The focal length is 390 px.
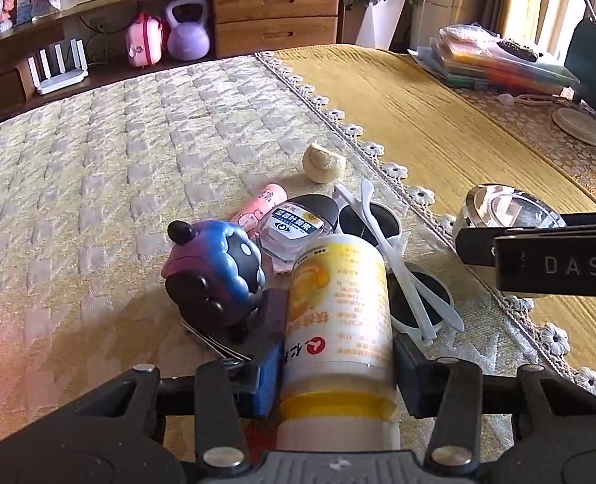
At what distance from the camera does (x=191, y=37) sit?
4.366 ft

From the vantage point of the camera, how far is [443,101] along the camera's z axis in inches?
15.83

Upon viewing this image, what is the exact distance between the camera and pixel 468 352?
0.602 ft

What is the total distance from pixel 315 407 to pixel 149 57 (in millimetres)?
1582

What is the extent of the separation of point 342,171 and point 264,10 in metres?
1.354

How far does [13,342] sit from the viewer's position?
186mm

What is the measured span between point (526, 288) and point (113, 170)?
31.3cm

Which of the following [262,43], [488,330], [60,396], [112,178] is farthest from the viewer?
[262,43]

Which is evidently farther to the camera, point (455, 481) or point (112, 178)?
point (112, 178)

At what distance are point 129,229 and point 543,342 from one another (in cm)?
27.3

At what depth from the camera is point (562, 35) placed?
1.253 metres

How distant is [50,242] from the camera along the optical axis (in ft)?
0.807

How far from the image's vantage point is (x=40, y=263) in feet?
0.759

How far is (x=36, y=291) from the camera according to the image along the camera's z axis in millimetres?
213

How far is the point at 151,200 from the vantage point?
274 mm

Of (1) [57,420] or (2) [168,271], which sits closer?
(1) [57,420]

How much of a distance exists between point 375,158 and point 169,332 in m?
0.208

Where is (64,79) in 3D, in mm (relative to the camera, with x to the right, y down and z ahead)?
(-1007, -683, 1336)

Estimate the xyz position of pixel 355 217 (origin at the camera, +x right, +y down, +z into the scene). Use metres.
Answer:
(0.034, -0.014, 0.228)

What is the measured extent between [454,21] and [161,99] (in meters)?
1.533

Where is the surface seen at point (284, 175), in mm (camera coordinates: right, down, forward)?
(-10, -51, 294)

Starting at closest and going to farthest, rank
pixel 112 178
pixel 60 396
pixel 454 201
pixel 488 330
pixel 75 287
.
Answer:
pixel 60 396
pixel 488 330
pixel 75 287
pixel 454 201
pixel 112 178

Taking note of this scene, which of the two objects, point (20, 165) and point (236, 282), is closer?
point (236, 282)
